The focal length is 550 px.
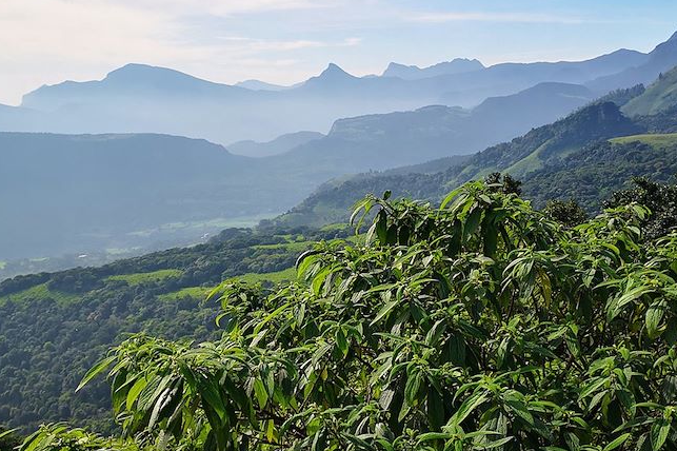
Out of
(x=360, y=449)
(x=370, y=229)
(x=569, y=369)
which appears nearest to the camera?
(x=360, y=449)

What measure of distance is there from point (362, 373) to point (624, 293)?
164 cm

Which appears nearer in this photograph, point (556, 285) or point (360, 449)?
point (360, 449)

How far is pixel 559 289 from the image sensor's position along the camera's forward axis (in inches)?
143

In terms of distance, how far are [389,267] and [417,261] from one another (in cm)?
23

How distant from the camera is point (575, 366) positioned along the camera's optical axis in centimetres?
342

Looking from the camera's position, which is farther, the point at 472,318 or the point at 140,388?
the point at 472,318

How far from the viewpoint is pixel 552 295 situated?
3.77m

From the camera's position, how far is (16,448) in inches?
104

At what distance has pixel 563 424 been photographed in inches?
92.0

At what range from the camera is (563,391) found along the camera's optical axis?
289cm

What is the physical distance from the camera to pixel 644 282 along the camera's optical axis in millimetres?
2888

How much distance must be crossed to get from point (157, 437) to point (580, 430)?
2.29m

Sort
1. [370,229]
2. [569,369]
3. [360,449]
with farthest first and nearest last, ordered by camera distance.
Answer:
[370,229], [569,369], [360,449]

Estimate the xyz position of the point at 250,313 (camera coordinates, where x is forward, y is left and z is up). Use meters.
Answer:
(4.35, 0.70, -0.69)

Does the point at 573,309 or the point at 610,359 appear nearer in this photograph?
the point at 610,359

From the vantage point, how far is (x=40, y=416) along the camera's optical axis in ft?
218

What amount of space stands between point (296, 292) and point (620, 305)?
196cm

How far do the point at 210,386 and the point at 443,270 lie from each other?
6.46 ft

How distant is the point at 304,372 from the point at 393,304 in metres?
0.62

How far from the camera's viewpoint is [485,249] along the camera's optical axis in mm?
3813

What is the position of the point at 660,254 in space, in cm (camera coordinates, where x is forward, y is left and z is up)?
(362, -208, -19)

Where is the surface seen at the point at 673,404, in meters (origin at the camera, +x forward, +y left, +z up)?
(2.64, -1.57, -0.84)
